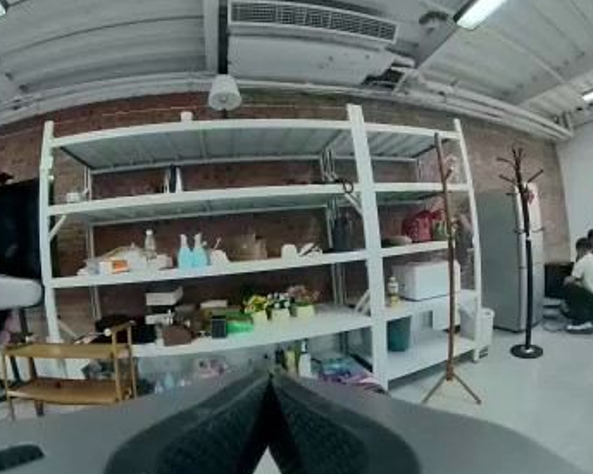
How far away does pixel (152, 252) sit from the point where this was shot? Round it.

Maybe 131 centimeters.

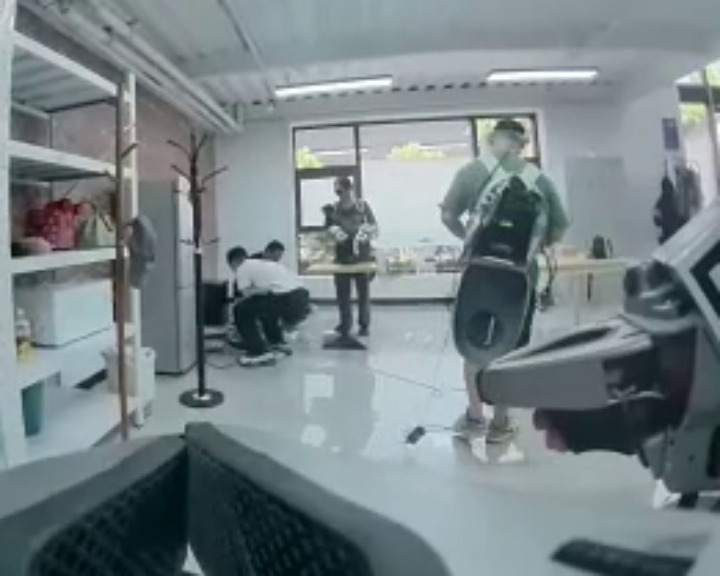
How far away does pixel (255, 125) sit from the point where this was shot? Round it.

Maybe 534 centimeters.

